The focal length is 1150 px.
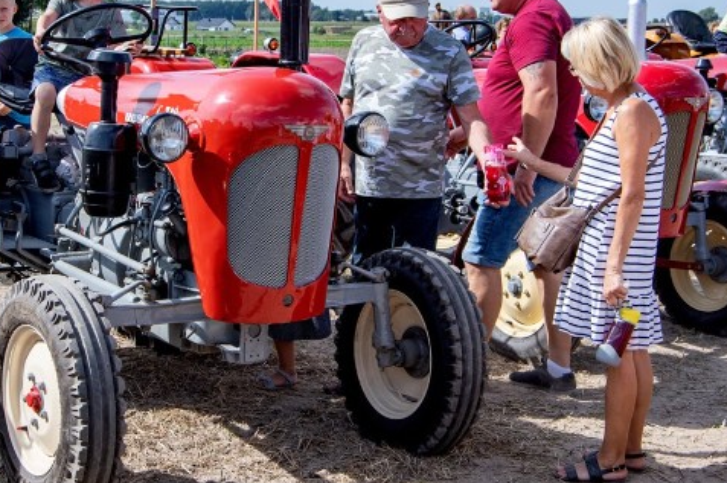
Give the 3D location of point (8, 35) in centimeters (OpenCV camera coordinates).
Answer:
(-184, -106, 579)

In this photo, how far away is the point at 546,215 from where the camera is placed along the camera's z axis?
390cm

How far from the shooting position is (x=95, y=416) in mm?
3176

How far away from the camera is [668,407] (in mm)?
4883

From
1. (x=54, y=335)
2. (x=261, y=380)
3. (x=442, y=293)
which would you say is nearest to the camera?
(x=54, y=335)

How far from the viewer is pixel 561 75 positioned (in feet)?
15.4

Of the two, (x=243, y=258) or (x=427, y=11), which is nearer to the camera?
(x=243, y=258)

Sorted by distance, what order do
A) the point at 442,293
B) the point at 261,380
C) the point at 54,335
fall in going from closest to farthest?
the point at 54,335 < the point at 442,293 < the point at 261,380

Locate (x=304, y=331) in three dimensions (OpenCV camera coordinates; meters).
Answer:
(-0.20, 0.29, 3.77)

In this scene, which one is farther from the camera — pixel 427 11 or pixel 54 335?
pixel 427 11

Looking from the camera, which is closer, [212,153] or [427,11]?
[212,153]

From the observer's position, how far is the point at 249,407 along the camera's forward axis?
14.7 feet

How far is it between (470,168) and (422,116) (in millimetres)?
2224

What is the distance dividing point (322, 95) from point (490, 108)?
54.0 inches

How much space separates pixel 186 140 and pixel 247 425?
4.29 feet

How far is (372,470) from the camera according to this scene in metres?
3.88

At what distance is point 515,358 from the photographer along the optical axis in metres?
5.37

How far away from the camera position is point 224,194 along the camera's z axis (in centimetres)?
347

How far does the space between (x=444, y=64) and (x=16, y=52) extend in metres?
2.29

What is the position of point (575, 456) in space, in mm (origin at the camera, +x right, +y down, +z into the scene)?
(746, 757, 4172)

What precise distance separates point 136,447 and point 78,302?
32.8 inches

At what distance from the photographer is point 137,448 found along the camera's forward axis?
396 centimetres

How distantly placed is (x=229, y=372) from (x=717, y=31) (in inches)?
212
